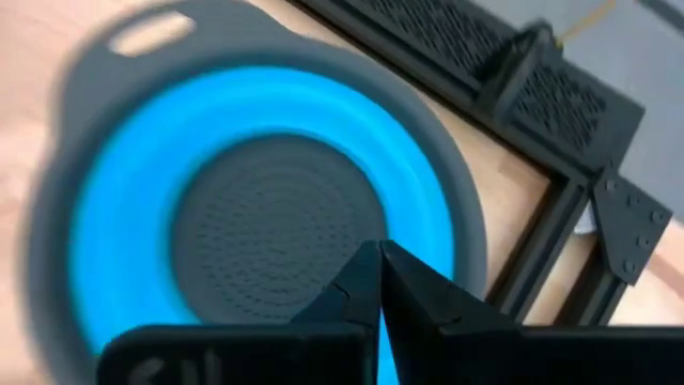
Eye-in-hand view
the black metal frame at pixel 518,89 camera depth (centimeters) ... 21.6
